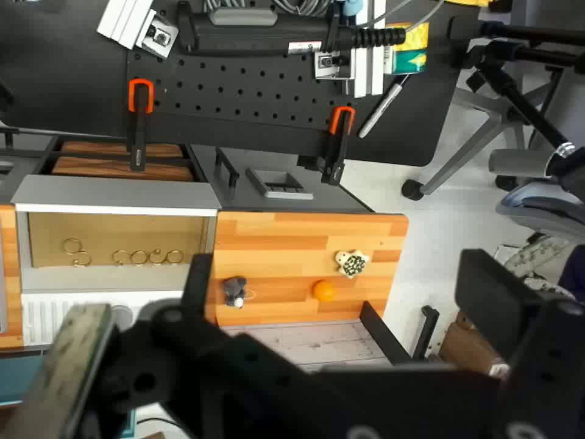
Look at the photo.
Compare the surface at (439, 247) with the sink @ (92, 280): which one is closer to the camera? The sink @ (92, 280).
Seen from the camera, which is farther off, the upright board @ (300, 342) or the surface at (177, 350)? The upright board @ (300, 342).
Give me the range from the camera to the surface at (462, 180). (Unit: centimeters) ~181.7 centimeters.
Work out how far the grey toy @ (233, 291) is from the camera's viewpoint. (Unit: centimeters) ~85.1 centimeters.
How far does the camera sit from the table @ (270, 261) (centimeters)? ~86.6 centimeters.
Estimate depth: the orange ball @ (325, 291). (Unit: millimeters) ~924 millimeters.
